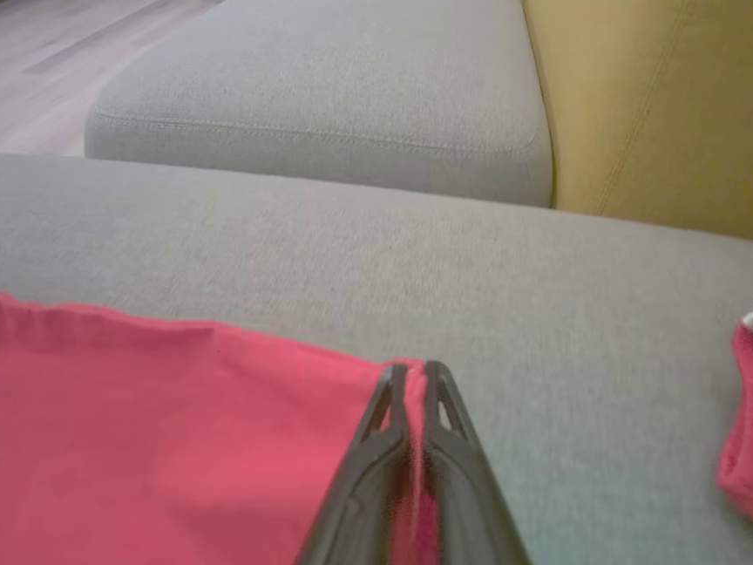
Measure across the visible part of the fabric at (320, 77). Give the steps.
True span ≈ 50.1 cm
Edges: (141, 58), (541, 101)
Apparent span = √((541 - 141)² + (101 - 58)²) = 402 px
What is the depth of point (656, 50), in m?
0.331
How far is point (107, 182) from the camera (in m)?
0.306
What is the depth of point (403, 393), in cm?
9.5
